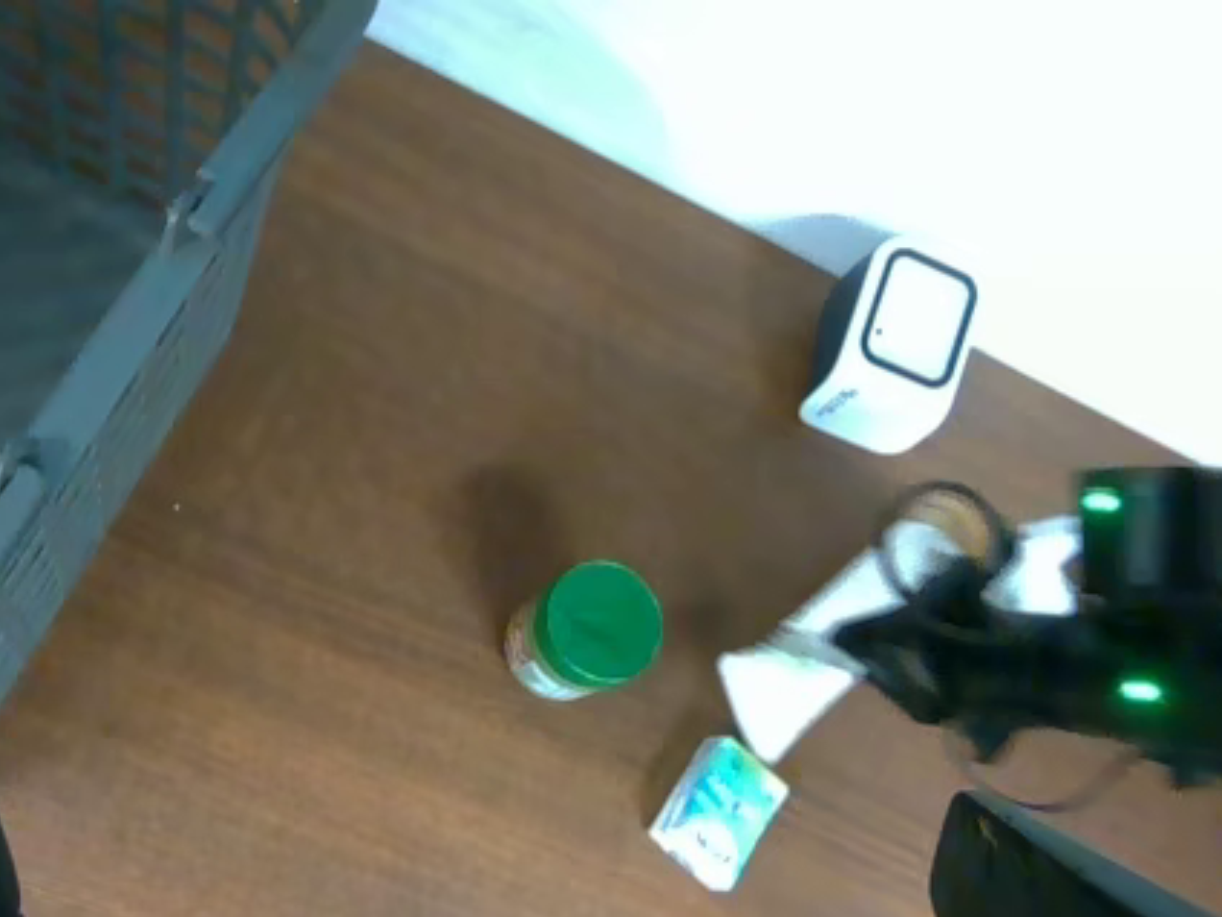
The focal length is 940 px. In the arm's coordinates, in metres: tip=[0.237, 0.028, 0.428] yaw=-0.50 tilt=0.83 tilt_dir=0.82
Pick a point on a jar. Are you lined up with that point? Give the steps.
Jar: pixel (583, 635)
Where the gripper would land, going straight down: (257, 848)
Gap right in the picture ≈ 0.157 m
Gap up in the picture ≈ 0.110 m
Picture right, in the arm's axes = (cos(yaw), sin(yaw)) = (cos(-0.50), sin(-0.50)) = (0.878, -0.479)
Picture up, in the arm's axes = (-sin(yaw), cos(yaw)) = (0.479, 0.878)
Move = gap right × picture right + gap up × picture up = 0.157 × (0.878, -0.479) + 0.110 × (0.479, 0.878) = (0.191, 0.021) m
Target = tip + move = (0.237, 0.028) + (0.191, 0.021) = (0.428, 0.049) m
Distance to move = √(0.191² + 0.021²) = 0.192 m
Lined up (within 0.02 m)? 0.192 ≥ 0.02, so no
